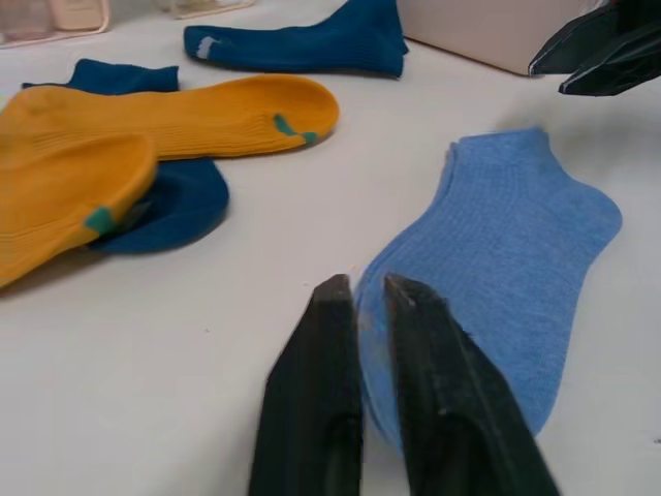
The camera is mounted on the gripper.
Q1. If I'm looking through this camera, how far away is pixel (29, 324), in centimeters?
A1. 16.5

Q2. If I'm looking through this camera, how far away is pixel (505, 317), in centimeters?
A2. 17.5

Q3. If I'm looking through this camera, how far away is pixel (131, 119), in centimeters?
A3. 26.5

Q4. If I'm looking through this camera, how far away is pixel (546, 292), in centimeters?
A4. 18.8

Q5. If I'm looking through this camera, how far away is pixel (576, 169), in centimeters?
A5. 27.7

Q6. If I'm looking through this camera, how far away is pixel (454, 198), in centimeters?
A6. 23.3

